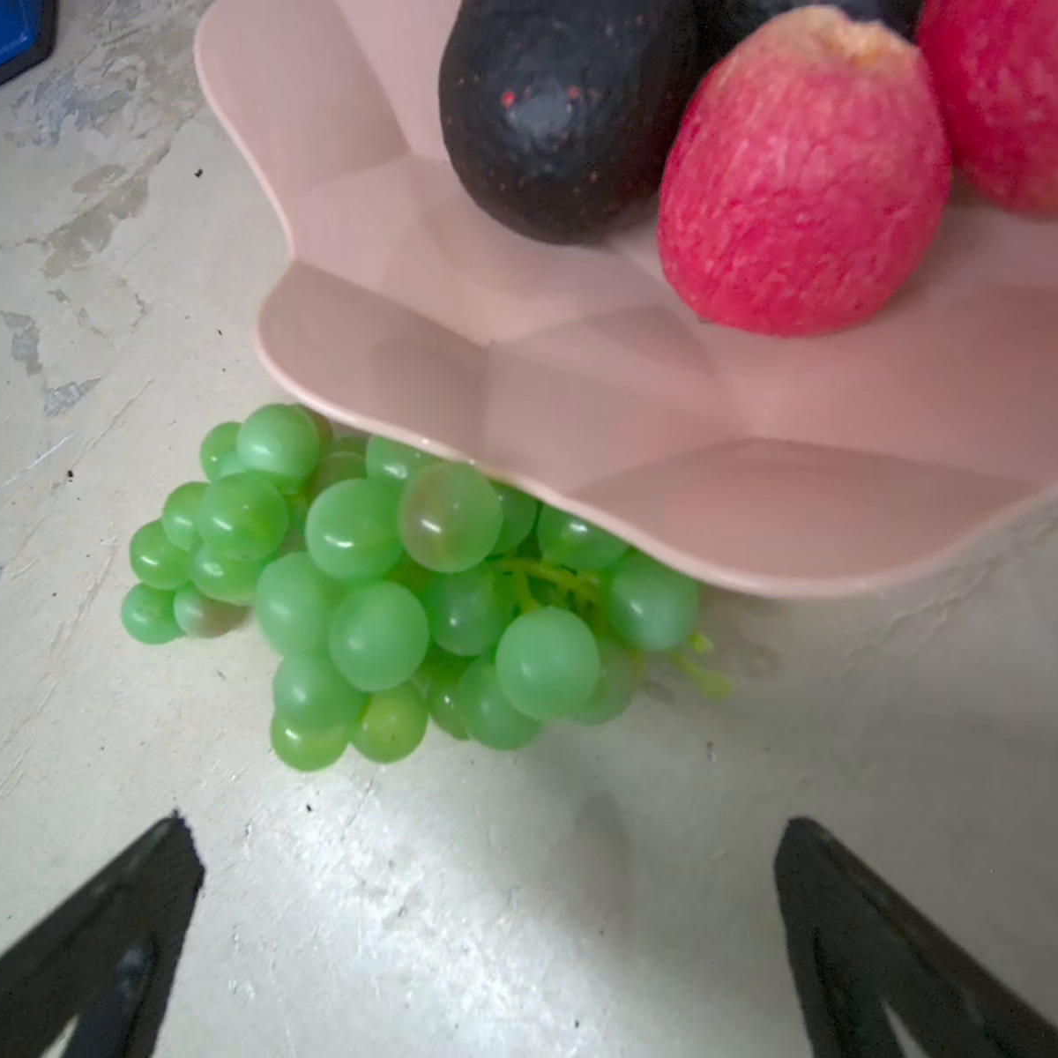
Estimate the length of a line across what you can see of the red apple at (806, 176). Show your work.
Real span ~ 5.3 cm
Edges: (681, 130), (938, 226)
Span in the image = sqrt((938 - 681)**2 + (226 - 130)**2) = 274 px
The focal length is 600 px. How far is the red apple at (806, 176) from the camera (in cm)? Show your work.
Distance from the camera = focal length * real span / span in the image = 600 * 5.3 / 274 = 11.6 cm
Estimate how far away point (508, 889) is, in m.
0.147
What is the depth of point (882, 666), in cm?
13.5
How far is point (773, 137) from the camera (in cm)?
11.1
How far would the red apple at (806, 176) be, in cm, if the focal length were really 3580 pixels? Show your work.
Distance from the camera = focal length * real span / span in the image = 3580 * 5.3 / 274 = 69.2 cm
